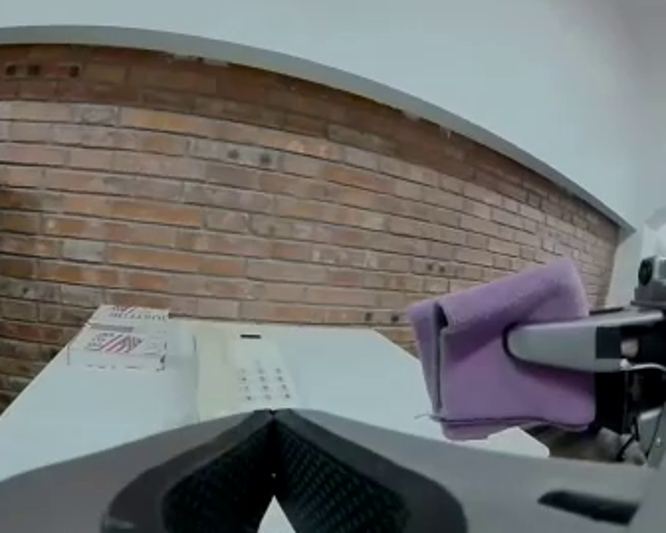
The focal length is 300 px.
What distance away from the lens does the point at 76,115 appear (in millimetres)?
525

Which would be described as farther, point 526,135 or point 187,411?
point 526,135

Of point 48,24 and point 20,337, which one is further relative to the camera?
point 20,337

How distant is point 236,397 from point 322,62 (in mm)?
731

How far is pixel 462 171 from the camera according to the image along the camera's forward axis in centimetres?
105.9

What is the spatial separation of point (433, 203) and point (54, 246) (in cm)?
114.4

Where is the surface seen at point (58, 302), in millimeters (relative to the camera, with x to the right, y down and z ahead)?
(-698, 97, 568)

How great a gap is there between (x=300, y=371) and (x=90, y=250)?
23.42 inches

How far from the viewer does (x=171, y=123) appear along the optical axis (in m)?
0.637

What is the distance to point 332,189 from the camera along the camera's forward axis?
2.789ft

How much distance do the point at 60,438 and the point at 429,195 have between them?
1.097 metres

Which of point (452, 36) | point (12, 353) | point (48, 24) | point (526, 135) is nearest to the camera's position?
point (48, 24)

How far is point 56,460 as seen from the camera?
20.3cm

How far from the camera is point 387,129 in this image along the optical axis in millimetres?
901

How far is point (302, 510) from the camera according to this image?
8.3 cm

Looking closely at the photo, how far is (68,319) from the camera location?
584 mm

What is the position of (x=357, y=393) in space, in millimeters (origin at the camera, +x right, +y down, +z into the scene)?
(52, 237, 546)

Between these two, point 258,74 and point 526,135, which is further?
point 526,135

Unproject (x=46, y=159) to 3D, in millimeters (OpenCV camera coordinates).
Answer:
(-696, -276, 508)

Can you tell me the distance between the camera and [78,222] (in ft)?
1.868

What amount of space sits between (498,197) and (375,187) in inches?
23.41

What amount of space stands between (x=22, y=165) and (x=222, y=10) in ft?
2.069

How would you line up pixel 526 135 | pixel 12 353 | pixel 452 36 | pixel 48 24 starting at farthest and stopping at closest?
1. pixel 526 135
2. pixel 452 36
3. pixel 12 353
4. pixel 48 24
